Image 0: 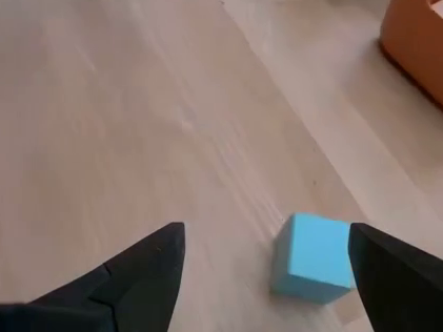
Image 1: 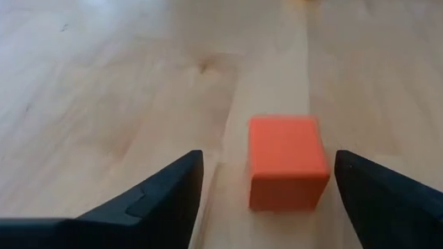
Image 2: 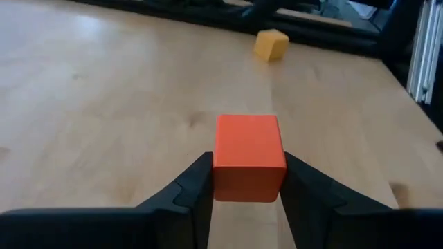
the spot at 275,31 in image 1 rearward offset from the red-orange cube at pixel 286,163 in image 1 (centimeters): 13.2
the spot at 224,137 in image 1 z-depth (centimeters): 14.8
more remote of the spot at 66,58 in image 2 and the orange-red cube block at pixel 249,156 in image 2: spot at 66,58 in image 2
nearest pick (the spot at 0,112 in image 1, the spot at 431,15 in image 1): spot at 0,112 in image 1
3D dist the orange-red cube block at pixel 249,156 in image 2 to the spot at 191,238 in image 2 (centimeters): 3.8
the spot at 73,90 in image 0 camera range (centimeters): 21.6
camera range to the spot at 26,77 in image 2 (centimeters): 20.9
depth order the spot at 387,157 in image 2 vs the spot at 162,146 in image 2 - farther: spot at 387,157 in image 2
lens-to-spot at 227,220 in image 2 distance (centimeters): 13.9
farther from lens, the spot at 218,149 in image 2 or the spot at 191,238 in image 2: spot at 218,149 in image 2
